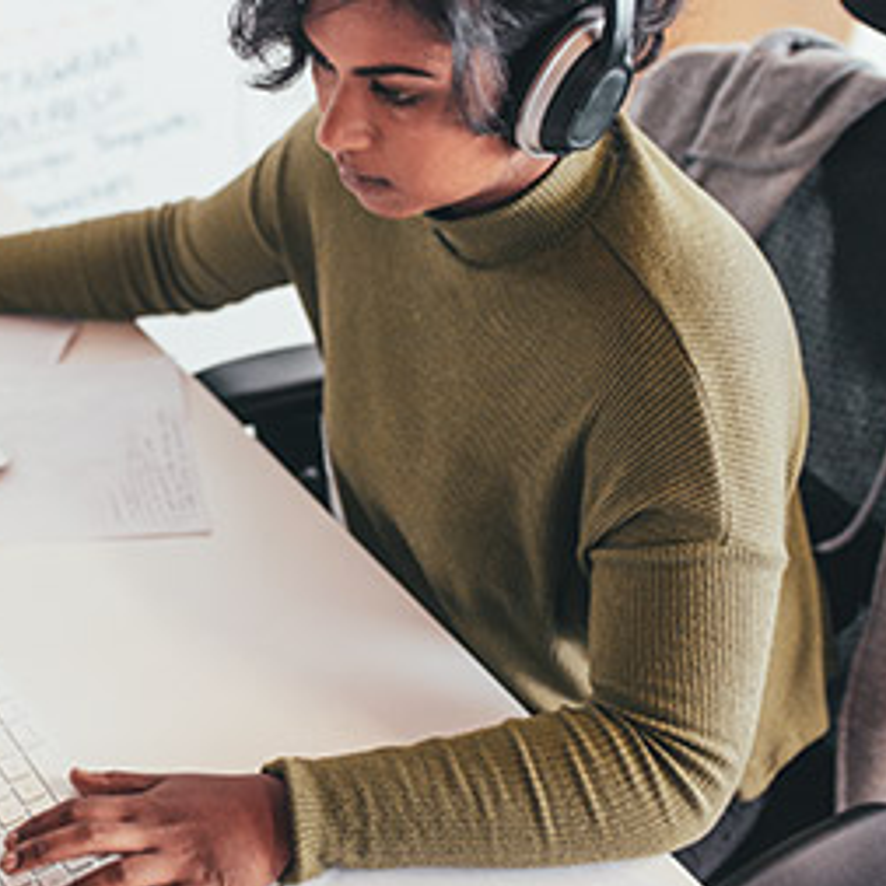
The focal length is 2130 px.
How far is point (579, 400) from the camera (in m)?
1.25
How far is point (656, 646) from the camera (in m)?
1.19
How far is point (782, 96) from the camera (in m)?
1.42
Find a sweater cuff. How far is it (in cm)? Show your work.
Pixel: (302, 821)
Opposite edges: (292, 761), (309, 877)
Span in the image = sqrt((309 - 292)^2 + (877 - 761)^2) = 117 px
Actual span ≈ 6.4 cm
Depth = focal length * actual span / span in the image = 2130 * 6.4 / 117 = 116.5 cm
